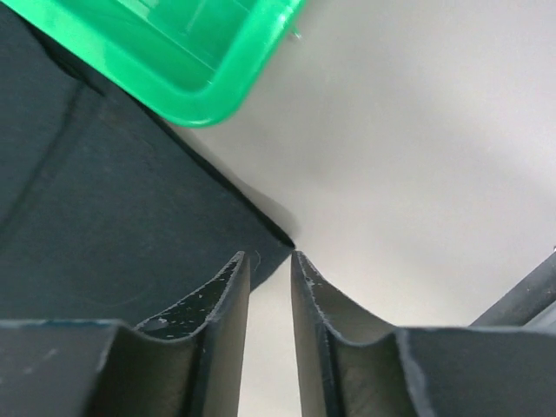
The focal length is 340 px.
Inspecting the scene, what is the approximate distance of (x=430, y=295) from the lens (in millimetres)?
191

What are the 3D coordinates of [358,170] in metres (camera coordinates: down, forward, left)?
(-0.021, 0.174, -0.041)

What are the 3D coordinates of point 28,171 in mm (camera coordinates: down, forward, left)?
(-23, 193, 144)

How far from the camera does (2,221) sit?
206 millimetres

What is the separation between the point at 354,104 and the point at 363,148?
2.2cm

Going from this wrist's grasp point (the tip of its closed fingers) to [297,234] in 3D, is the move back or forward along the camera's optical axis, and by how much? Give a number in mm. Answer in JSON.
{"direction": "forward", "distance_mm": 40}

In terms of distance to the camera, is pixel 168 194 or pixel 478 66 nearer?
pixel 478 66

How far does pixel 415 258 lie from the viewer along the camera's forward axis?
18.5cm

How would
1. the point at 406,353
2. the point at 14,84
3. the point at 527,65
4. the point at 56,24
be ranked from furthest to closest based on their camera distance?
1. the point at 14,84
2. the point at 527,65
3. the point at 56,24
4. the point at 406,353

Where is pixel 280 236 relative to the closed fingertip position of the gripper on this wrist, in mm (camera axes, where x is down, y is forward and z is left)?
(-6, 41, -5)

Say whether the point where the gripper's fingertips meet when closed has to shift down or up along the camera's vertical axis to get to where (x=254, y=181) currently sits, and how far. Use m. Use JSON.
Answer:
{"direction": "up", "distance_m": 0.036}

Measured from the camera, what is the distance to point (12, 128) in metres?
0.186

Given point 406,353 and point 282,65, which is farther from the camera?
point 282,65

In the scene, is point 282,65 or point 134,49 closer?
point 134,49

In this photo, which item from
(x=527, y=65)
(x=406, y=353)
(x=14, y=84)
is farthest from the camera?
(x=14, y=84)

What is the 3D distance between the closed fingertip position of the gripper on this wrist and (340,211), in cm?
5.3

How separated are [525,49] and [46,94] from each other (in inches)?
9.17

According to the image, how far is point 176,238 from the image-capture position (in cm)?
19.5

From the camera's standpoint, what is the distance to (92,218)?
19.8 centimetres

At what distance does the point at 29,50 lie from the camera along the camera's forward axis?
0.171 metres

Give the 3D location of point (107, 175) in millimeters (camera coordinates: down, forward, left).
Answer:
(-20, 188, 95)

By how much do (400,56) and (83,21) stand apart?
12.8 cm

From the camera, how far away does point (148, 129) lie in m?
0.178

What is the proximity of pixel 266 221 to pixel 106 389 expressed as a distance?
0.157 metres

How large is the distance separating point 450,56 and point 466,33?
0.035 feet

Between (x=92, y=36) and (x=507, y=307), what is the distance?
231mm

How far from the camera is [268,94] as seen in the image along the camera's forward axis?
0.549 ft
